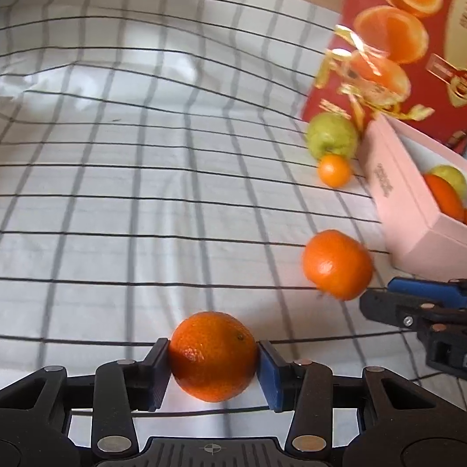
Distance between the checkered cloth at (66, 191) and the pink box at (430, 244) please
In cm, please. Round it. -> About 29 cm.
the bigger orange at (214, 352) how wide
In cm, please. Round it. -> 4 cm
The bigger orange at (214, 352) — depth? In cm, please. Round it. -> The depth is 12 cm.
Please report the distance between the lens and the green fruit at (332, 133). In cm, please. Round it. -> Depth: 29 cm.
